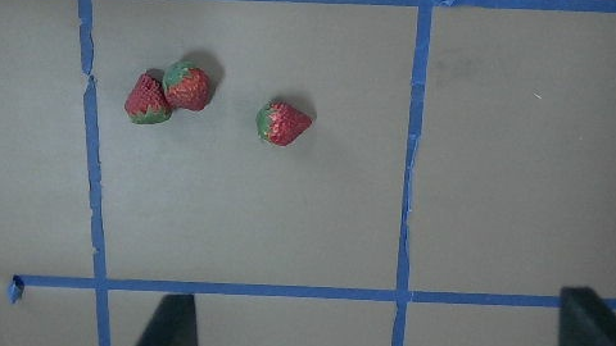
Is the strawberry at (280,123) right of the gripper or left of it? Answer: left
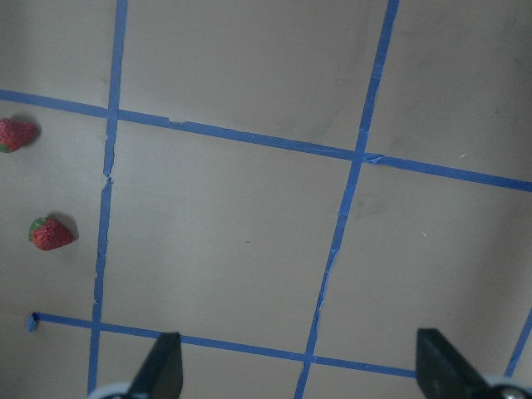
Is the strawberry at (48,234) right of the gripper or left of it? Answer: left
